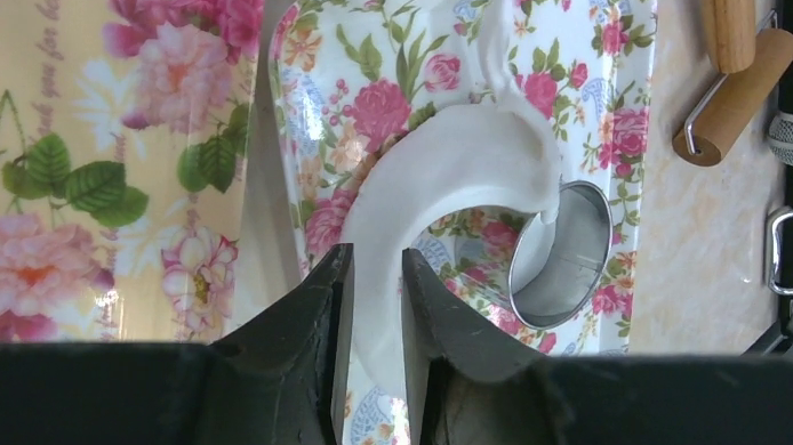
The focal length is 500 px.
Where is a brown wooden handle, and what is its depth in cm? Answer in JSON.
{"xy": [737, 100], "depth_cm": 30.7}
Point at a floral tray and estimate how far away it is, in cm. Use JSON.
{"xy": [374, 55], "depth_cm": 18.6}
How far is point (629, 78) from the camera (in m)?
0.266
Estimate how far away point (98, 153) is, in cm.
14.2
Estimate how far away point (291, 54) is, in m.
0.169
